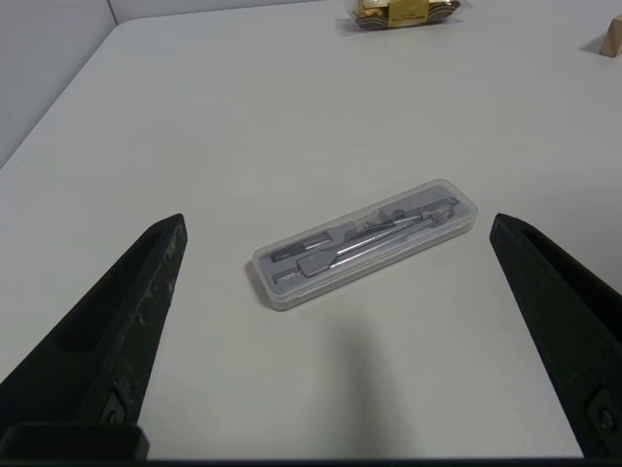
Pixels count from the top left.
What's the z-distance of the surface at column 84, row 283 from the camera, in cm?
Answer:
The depth is 28.8 cm.
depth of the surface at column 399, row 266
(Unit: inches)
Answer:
Estimated at 10.7 in.
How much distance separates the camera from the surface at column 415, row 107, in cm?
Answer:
39.4 cm, roughly.
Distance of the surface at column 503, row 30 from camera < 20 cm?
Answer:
no
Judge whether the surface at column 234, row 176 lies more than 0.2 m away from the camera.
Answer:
yes
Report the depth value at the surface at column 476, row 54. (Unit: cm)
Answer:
Its depth is about 45.5 cm.
